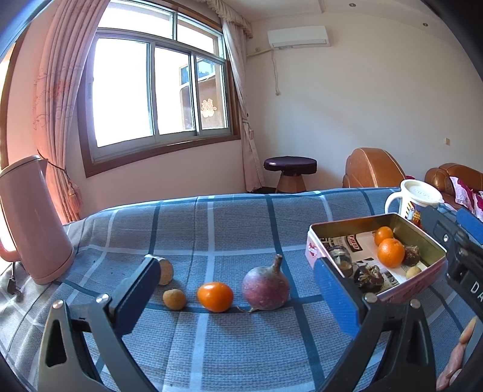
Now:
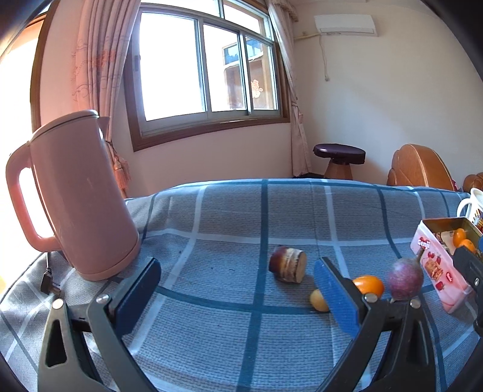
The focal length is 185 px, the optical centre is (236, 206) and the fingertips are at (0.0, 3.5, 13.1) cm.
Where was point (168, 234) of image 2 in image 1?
[90, 248]
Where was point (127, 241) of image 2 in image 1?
[63, 254]
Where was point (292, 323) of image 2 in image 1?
[148, 315]
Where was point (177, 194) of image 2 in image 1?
[98, 217]
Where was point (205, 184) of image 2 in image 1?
[119, 207]
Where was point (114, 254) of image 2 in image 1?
[54, 263]
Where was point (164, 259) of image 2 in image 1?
[84, 266]
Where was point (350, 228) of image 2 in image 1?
[230, 239]
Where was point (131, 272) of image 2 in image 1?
[64, 277]
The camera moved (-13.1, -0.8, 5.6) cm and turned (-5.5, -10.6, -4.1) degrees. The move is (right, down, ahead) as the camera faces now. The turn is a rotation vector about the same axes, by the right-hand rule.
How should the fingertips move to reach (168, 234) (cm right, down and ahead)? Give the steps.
Match in image 1: (90, 248)
Lens distortion: too large to triangulate
Estimated depth ≈ 27.5 cm
Right of the camera ≈ -10.7 cm
Down from the camera ≈ 4.4 cm
Offset = (right, down, depth) - fingertips = (-10.7, 4.4, 27.5) - (0.0, 3.5, 13.1) = (-10.7, 0.9, 14.4) cm
Would closing now pinch that exact spot? no
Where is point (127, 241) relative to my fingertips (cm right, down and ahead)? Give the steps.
Match in image 1: (63, 254)
Lens distortion: too large to triangulate
Estimated depth ≈ 24.1 cm
Right of the camera ≈ -16.4 cm
Down from the camera ≈ 5.3 cm
Offset = (right, down, depth) - fingertips = (-16.4, 5.3, 24.1) - (0.0, 3.5, 13.1) = (-16.4, 1.8, 11.0) cm
Would closing now pinch that exact spot? no
